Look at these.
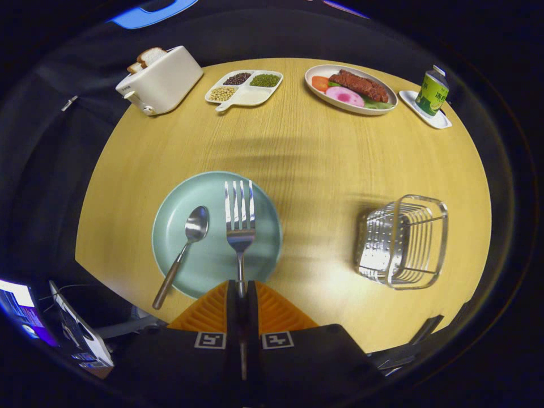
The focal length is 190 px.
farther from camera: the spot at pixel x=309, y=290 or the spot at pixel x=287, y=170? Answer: the spot at pixel x=287, y=170
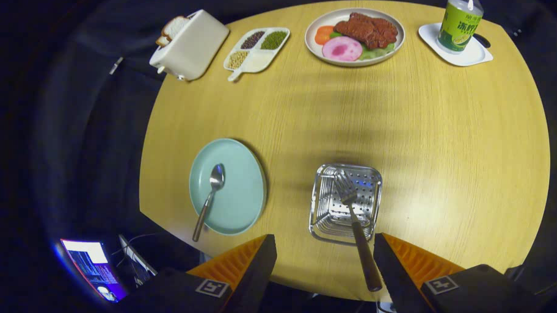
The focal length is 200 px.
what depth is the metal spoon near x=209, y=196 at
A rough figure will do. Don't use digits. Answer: forty-two centimetres
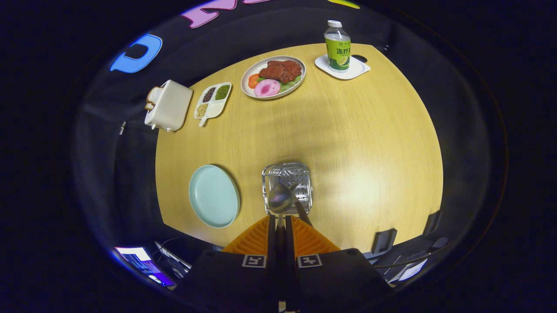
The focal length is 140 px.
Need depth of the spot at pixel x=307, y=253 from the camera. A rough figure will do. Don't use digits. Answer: seven centimetres
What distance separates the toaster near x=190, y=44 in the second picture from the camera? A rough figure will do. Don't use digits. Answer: forty-three centimetres
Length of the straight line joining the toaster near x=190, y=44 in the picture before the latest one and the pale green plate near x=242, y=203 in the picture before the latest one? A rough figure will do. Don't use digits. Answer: forty-nine centimetres
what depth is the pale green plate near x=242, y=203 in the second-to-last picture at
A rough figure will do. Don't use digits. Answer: thirty-eight centimetres
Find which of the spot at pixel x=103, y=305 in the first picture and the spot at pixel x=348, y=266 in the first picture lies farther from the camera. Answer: the spot at pixel x=103, y=305 in the first picture
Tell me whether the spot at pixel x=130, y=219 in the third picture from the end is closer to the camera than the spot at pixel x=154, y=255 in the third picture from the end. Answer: no
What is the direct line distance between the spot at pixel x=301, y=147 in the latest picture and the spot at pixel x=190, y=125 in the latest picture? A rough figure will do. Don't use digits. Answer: forty-seven centimetres
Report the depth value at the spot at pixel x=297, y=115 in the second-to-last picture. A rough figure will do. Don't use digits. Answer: thirty-six centimetres
